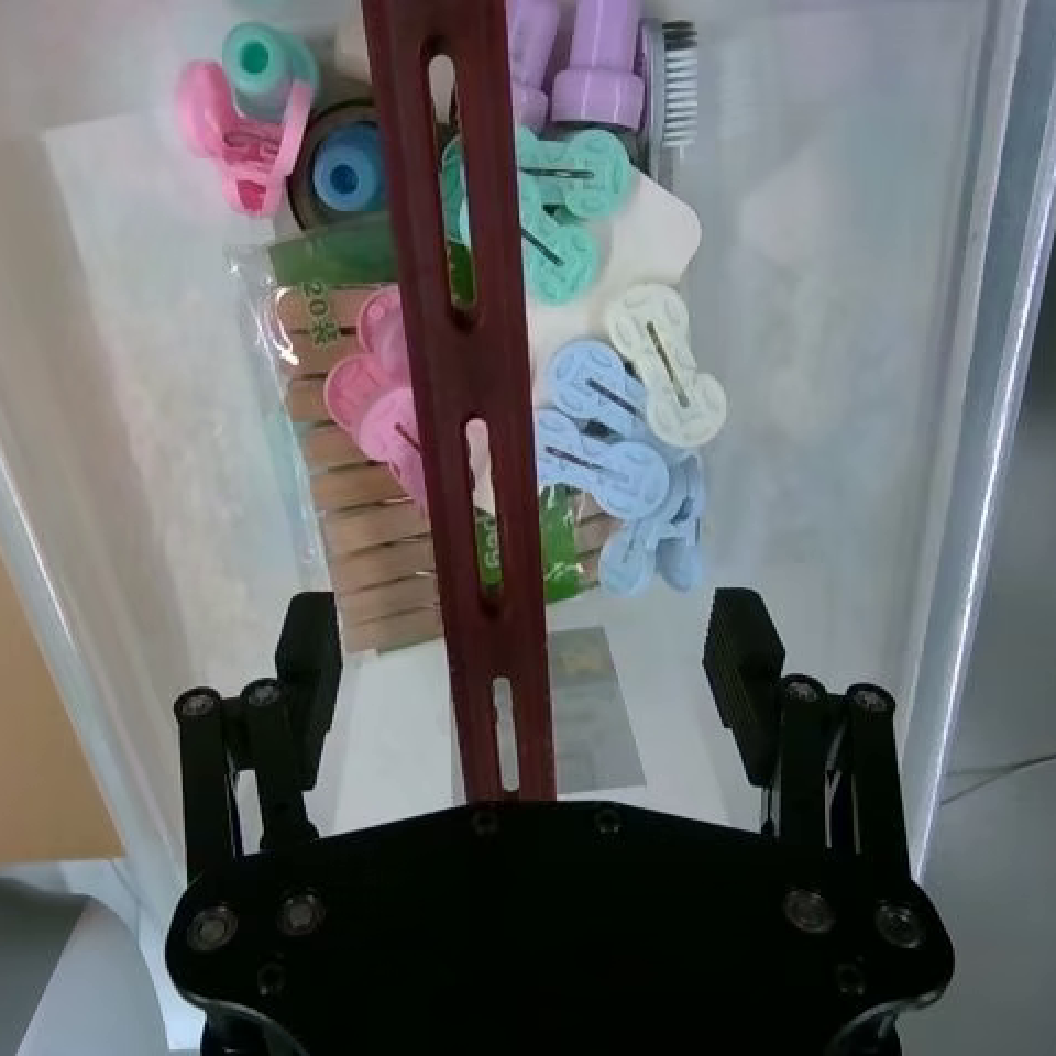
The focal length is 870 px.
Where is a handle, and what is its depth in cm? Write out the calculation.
Pixel: (452, 364)
Edge pixels: (417, 403), (531, 395)
Size in the image = √((531 − 417)² + (403 − 395)²) = 114 px
Real size ≈ 1.8 cm
Distance from the camera = focal length × real size ÷ size in the image = 870 × 1.8 ÷ 114 = 13.7 cm
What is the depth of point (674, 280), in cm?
27.1
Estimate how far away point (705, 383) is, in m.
0.270
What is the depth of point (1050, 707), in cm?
105.3
